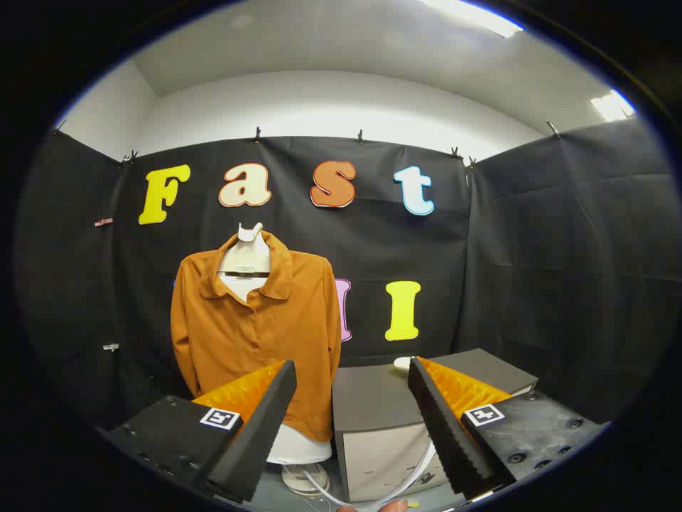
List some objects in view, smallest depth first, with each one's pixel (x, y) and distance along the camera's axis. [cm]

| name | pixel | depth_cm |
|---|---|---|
| orange shirt | [219, 338] | 46.9 |
| white object | [251, 254] | 51.9 |
| yellow letter | [252, 190] | 86.2 |
| black curtain | [373, 242] | 99.7 |
| yellow letter | [403, 294] | 101.8 |

